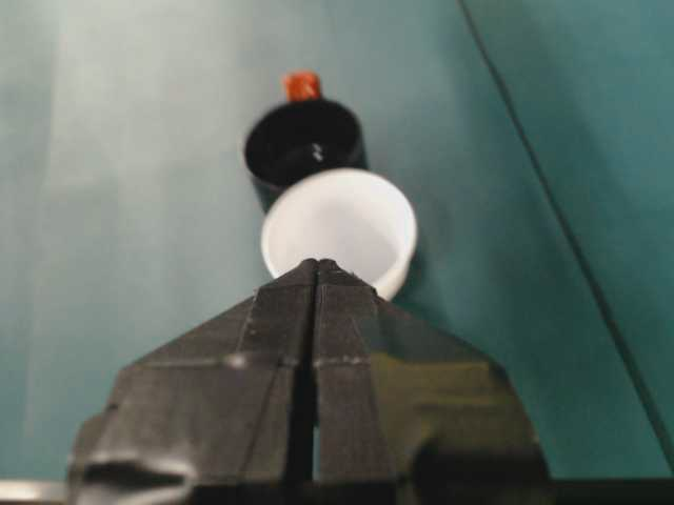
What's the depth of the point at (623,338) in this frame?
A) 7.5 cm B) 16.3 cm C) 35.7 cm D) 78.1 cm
C)
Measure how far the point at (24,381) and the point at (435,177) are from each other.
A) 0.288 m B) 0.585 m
A)
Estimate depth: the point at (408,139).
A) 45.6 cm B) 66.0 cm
A)
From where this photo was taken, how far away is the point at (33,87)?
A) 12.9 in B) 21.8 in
B)
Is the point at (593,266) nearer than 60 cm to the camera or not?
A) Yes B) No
A)
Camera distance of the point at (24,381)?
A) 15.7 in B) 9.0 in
A)
